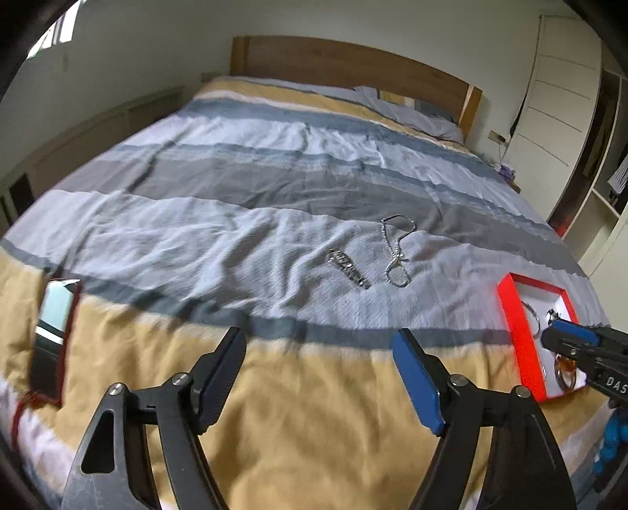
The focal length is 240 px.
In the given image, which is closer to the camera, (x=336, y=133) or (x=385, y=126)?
(x=336, y=133)

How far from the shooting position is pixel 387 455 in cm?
14.1

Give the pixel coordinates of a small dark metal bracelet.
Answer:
[348,268]

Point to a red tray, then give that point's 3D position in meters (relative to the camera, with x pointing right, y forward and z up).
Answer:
(520, 334), at (0.272, 0.233, -0.090)

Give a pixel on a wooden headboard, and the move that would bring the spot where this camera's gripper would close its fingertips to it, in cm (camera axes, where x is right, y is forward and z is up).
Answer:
(353, 67), offset (23.4, 108.4, 139.6)

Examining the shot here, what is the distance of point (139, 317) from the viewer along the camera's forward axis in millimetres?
187

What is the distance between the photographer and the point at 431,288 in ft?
0.942

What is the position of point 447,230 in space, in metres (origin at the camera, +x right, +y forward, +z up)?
(0.235, 0.397, 0.069)

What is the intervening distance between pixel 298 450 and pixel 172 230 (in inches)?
11.44

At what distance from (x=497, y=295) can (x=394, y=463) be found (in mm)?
298

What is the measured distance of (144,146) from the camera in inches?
18.81

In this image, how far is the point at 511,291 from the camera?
275 millimetres

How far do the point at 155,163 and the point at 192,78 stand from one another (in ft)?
5.481

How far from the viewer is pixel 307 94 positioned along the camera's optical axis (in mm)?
1082

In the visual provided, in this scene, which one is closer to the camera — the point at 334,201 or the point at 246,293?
the point at 246,293

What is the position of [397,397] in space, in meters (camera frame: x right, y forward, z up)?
(0.069, 0.184, -0.115)

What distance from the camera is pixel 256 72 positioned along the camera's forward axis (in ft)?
4.102

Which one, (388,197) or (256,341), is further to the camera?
(388,197)

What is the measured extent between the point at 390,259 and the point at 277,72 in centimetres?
168.6

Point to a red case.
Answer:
(53,334)

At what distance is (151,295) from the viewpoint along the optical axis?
204mm

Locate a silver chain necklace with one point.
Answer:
(397,251)

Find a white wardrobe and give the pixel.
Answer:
[565, 98]
